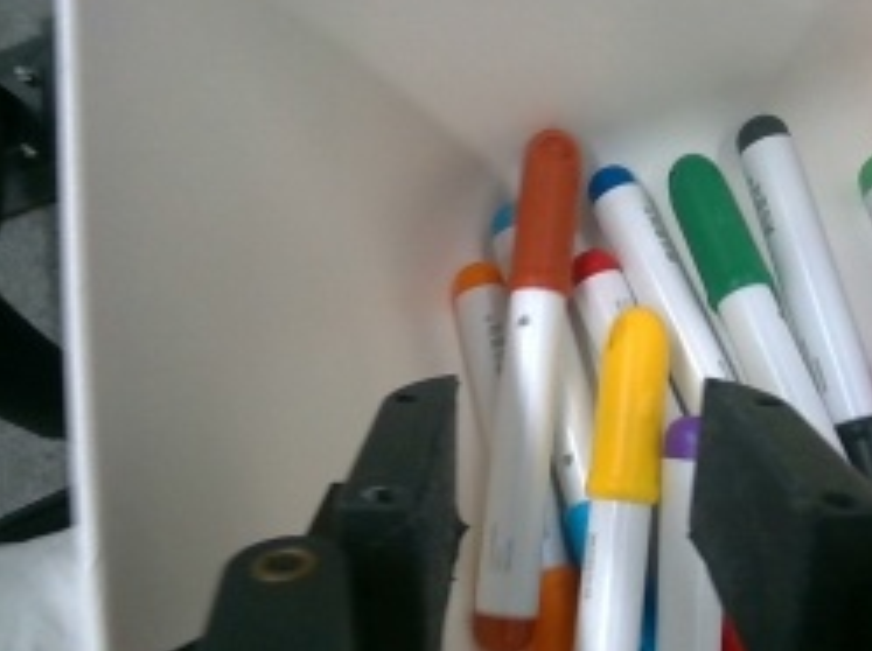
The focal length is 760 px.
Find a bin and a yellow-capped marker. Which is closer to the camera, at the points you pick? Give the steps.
Bin: at (250, 225), depth ≈ 12.2 cm
Yellow-capped marker: at (621, 435), depth ≈ 17.2 cm
Depths: 12.2 < 17.2
Answer: bin
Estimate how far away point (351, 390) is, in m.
0.139
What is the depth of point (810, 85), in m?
0.204
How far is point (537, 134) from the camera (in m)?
0.207
